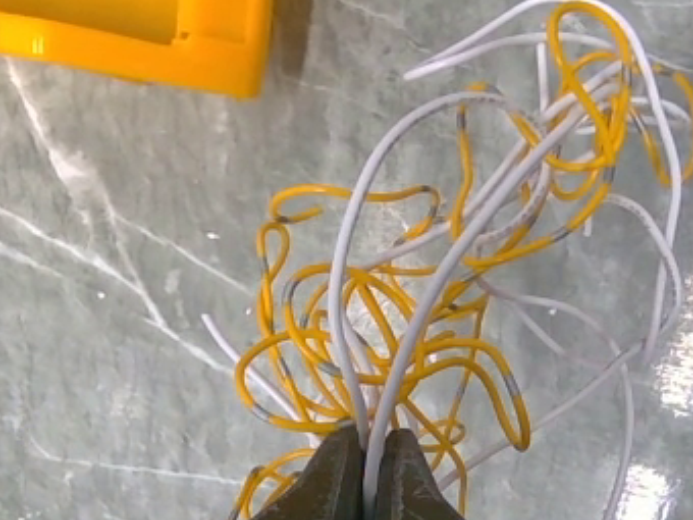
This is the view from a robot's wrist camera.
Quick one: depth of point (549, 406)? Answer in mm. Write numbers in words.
two hundred sixty-nine millimetres
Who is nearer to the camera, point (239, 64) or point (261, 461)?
point (239, 64)
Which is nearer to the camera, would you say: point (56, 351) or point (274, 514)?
point (274, 514)
